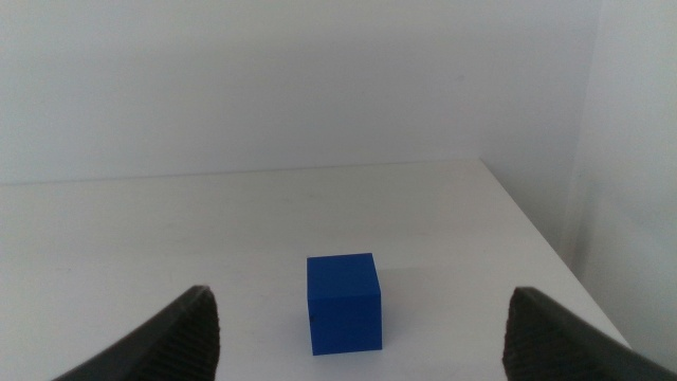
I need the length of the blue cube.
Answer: My estimate is 2.7 inches.
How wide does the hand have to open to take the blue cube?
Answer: 1.9 inches wide.
